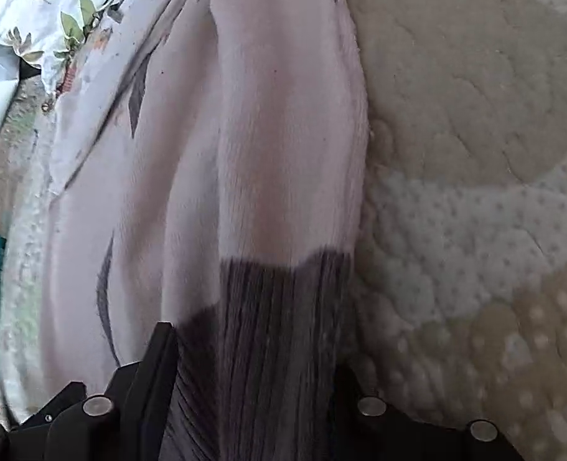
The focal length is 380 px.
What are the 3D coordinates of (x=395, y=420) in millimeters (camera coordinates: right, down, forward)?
(26, 41, 75)

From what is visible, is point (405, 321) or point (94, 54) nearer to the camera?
point (405, 321)

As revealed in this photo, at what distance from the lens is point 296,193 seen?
4.45 inches

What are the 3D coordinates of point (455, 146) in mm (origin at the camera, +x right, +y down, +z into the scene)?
(48, -23, 96)

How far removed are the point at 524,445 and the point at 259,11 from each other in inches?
6.73

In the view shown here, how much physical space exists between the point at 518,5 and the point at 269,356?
5.03 inches

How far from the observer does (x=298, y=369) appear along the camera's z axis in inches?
3.80

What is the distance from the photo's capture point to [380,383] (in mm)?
99

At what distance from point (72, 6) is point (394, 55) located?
563 millimetres

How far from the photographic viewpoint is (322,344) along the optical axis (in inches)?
3.79

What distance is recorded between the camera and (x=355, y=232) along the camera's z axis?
0.11m

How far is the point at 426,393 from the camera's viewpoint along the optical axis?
90 mm

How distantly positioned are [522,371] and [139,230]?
0.16 metres

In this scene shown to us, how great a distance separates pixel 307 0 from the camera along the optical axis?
0.13 m

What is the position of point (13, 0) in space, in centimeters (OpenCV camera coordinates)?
(-44.2, -40.0, 44.3)

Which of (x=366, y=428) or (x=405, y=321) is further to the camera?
(x=405, y=321)

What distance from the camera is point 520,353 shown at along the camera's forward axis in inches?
3.00

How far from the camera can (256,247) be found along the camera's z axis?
110 millimetres

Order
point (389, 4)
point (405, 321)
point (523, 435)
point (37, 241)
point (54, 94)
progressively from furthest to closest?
point (54, 94) → point (37, 241) → point (389, 4) → point (405, 321) → point (523, 435)

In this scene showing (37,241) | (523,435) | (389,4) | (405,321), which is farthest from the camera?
(37,241)

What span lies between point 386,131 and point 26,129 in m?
0.89

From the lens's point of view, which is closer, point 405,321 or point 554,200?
point 554,200

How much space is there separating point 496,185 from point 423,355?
0.155 ft
